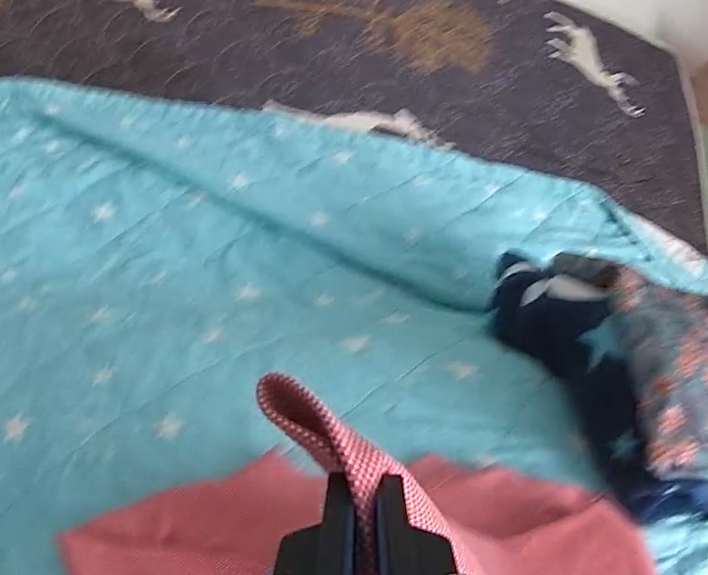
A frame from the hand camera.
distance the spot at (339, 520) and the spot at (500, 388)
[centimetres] 36.9 centimetres
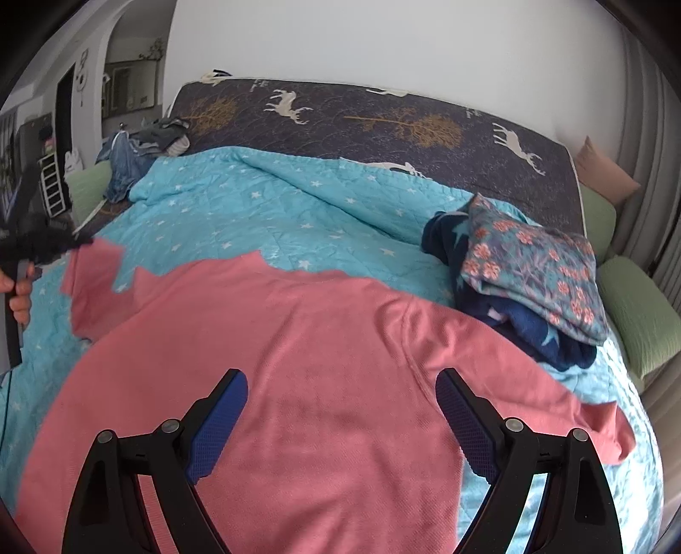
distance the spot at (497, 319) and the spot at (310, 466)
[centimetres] 23.1 centimetres
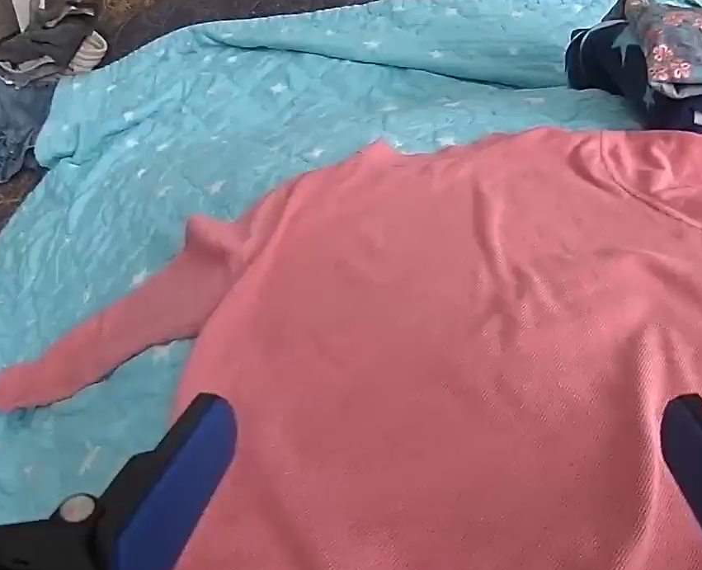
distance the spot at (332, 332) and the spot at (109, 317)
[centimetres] 30.2 centimetres
